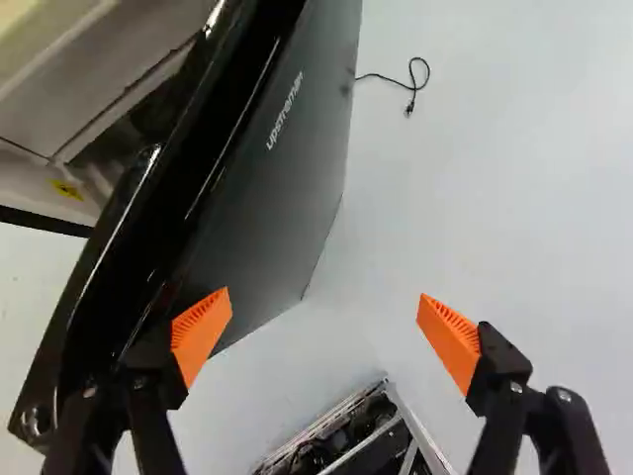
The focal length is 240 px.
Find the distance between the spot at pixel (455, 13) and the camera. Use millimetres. 1074
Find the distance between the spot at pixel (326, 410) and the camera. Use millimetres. 822
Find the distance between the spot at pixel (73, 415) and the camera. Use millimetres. 89
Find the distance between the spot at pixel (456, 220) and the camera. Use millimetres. 927
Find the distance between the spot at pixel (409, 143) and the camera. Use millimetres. 987
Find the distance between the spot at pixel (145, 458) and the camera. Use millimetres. 78
